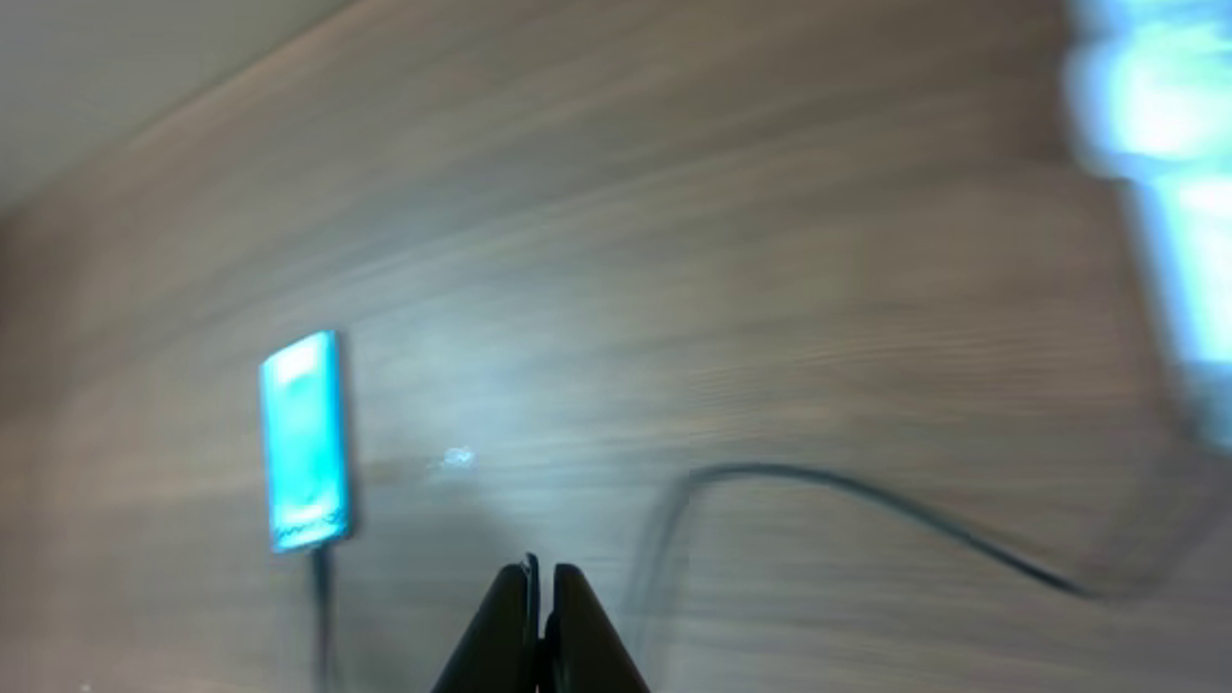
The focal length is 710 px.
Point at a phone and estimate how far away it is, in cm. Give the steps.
Location: (298, 379)
Endpoints: (298, 341), (312, 544)
Size in pixels = sqrt((312 - 298)^2 + (544 - 341)^2) = 203 px
Physical size: about 14.4 cm
Distance = focal length * physical size / size in pixels = 710 * 14.4 / 203 = 50.4 cm
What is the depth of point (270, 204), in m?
0.58
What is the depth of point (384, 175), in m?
0.51
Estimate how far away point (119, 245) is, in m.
0.70
